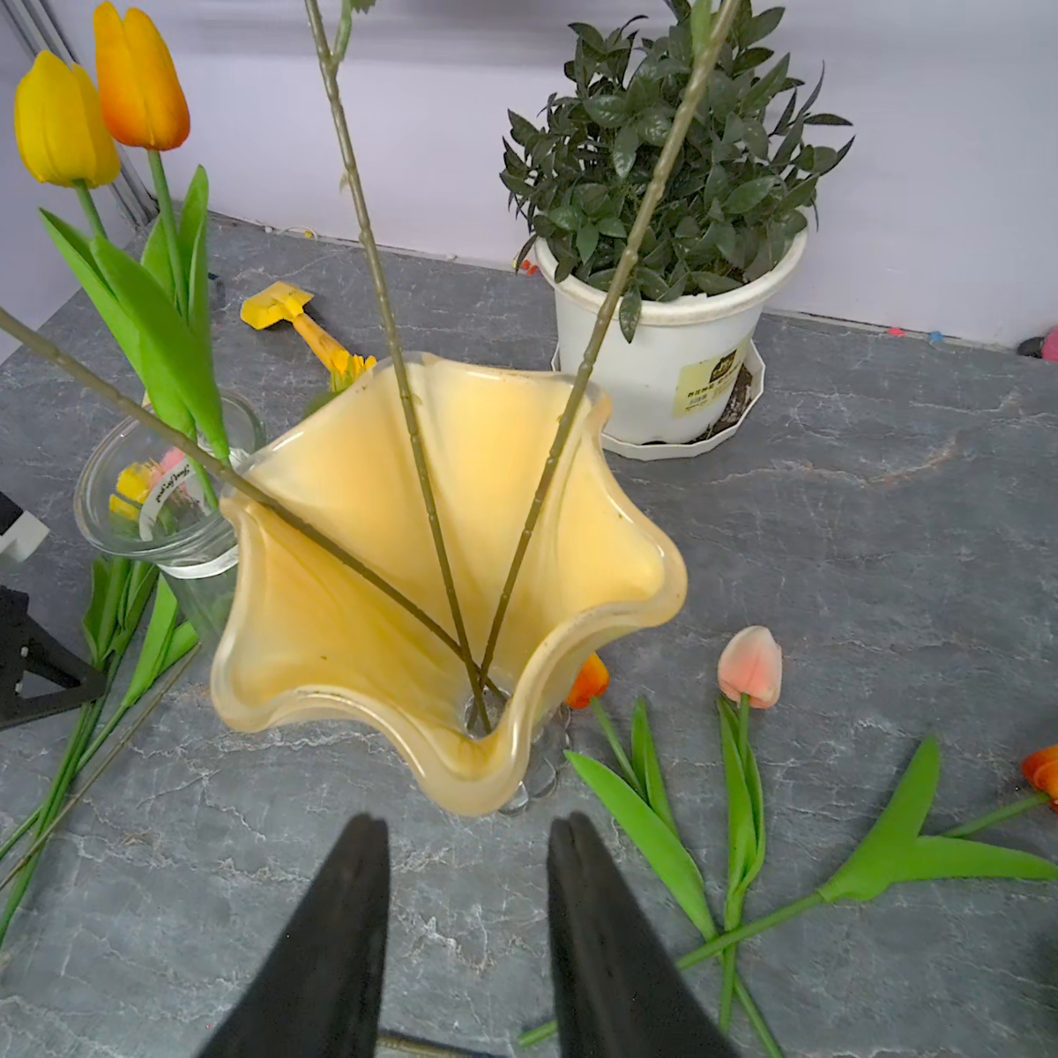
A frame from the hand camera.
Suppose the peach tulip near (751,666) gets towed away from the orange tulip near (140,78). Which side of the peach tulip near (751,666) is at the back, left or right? Left
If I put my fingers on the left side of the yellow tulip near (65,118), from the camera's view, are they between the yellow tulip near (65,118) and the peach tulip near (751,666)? No
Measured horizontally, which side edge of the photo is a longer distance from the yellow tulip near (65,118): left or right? Right
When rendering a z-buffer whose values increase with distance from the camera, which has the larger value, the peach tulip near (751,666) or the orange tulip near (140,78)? The peach tulip
